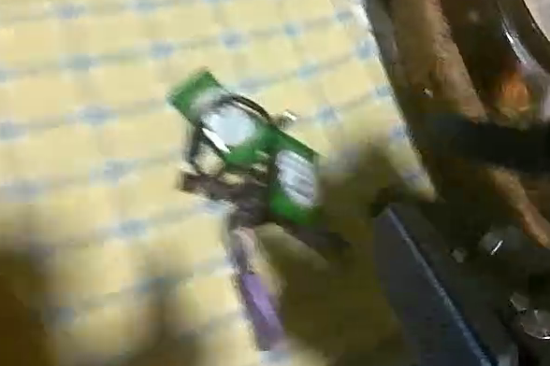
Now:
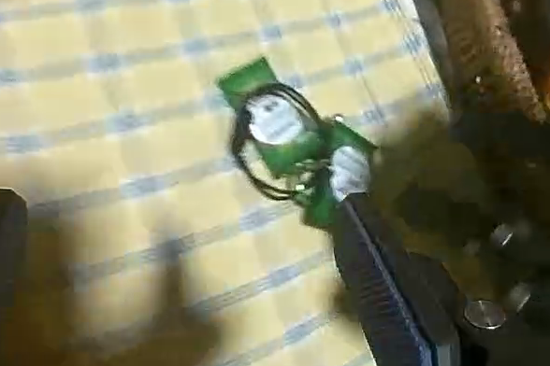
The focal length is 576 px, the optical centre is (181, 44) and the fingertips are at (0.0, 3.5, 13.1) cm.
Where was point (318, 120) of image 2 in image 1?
[269, 121]
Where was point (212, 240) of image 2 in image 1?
[173, 222]
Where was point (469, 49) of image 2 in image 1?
[414, 54]
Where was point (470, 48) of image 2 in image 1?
[415, 54]
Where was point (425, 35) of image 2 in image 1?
[376, 43]
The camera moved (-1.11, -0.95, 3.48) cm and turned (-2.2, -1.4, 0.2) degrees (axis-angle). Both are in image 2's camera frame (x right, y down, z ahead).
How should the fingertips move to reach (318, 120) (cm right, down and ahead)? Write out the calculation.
Match in image 1: (269, 121)
Lens distortion: small
With the camera's turn undone = (269, 121) rotated by (2.2, 1.4, -0.2) degrees = (283, 99)
Shift in x = 283 - 318 = -35 px
Pixels from centre = 283 - 181 = 102 px
Depth = (focal length * move right - pixels from centre * move ahead) / shift = (576 * (-1.11) - 102 * 3.48) / (-35) = (-639.36 - 354.96) / (-35) = -994.32 / (-35) = 28.4 cm
Right of the camera ~ 6.9 cm
Down from the camera ~ 3.9 cm
Offset = (right, down, depth) - fingertips = (6.9, 3.9, 28.4) - (0.0, 3.5, 13.1) = (6.9, 0.4, 15.3) cm
Would closing now pinch that exact spot? no
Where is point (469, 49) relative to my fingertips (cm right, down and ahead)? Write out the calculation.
Match in image 1: (414, 54)
Lens distortion: too large to triangulate
Estimated depth ~ 30.5 cm
Right of the camera ~ 16.7 cm
Down from the camera ~ 0.3 cm
Offset = (right, down, depth) - fingertips = (16.7, 0.3, 30.5) - (0.0, 3.5, 13.1) = (16.7, -3.2, 17.4) cm
Would closing now pinch that exact spot? no
